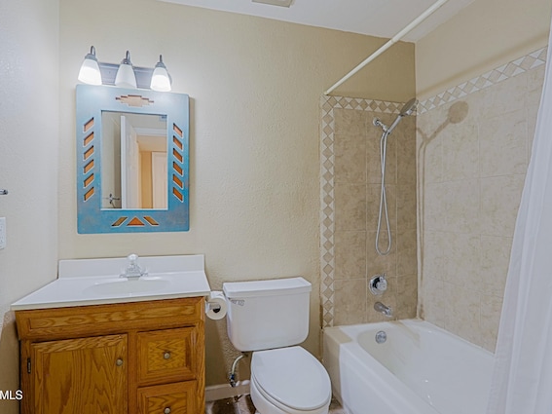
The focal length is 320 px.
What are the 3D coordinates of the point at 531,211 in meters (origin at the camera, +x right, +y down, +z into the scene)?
(0.58, 0.01, 0.75)

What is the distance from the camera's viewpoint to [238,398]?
200cm

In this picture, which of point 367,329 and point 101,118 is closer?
point 101,118

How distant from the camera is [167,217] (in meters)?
1.90

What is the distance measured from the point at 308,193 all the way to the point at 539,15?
1.49 m

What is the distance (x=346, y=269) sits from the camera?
7.26ft

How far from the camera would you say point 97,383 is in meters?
1.39

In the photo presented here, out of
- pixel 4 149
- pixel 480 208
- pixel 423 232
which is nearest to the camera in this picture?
pixel 4 149

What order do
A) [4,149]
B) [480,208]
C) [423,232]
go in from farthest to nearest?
[423,232]
[480,208]
[4,149]

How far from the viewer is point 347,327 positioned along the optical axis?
7.13 feet

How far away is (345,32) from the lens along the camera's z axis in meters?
2.26

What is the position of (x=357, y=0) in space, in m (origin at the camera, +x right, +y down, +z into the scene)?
(0.48, -1.23, 1.93)

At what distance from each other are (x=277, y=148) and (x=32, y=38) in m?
1.39

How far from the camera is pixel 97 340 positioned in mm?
1390

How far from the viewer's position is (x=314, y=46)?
7.21ft

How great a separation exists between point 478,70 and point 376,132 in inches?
26.3

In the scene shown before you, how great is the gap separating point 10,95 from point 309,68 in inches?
65.6

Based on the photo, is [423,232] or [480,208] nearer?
[480,208]

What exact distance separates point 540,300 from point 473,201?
4.61ft

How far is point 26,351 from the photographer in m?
1.32

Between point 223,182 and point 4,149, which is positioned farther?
point 223,182

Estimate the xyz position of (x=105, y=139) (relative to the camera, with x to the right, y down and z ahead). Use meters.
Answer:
(-0.99, -0.39, 1.82)

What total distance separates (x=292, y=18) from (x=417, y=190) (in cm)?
147
